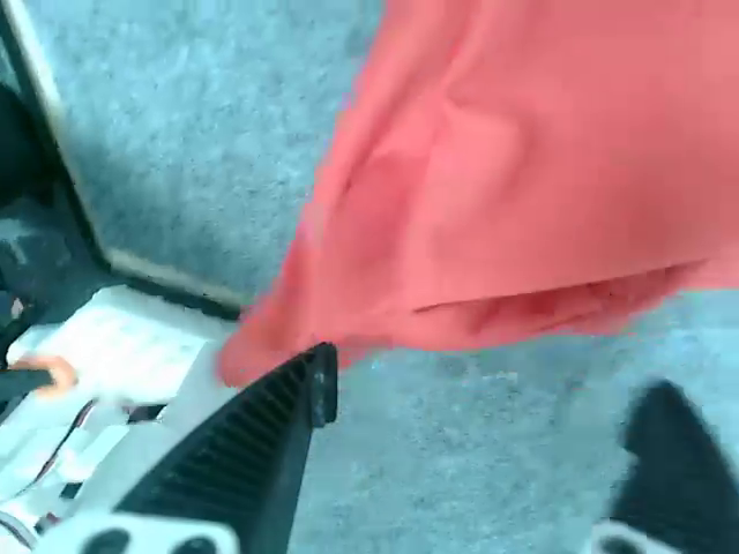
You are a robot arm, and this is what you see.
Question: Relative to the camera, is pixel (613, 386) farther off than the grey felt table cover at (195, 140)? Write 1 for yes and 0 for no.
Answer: 1

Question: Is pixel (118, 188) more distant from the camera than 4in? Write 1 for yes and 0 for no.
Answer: 1

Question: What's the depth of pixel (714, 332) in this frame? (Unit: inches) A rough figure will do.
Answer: roughly 8in

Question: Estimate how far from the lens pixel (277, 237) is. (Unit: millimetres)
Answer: roughly 197mm

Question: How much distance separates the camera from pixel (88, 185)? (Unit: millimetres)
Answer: roughly 189mm

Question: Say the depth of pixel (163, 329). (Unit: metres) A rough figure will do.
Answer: roughly 0.20m

